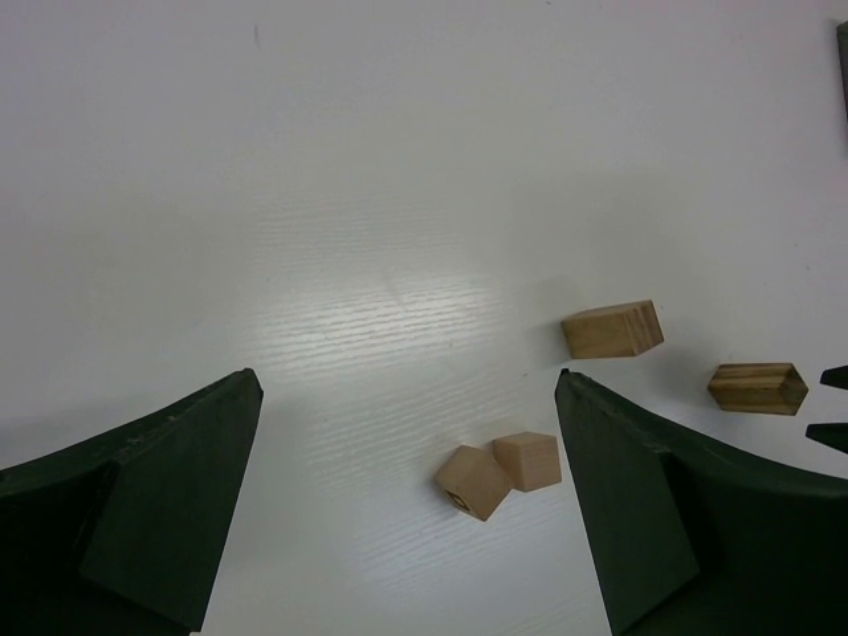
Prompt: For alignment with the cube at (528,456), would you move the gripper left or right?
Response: right

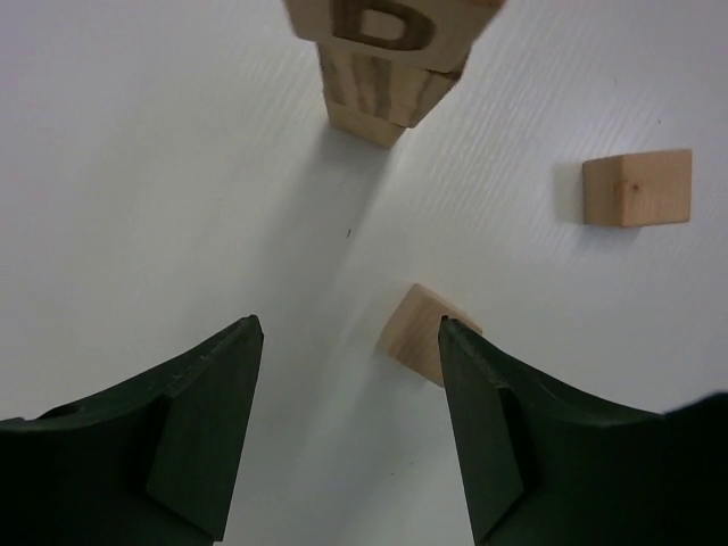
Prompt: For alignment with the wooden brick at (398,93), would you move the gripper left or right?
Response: right

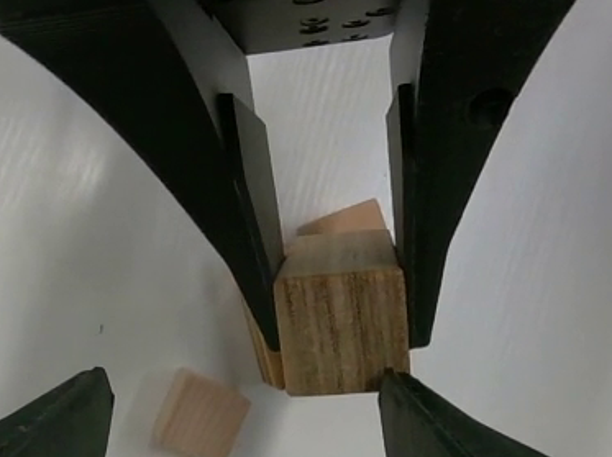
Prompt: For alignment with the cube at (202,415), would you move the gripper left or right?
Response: left

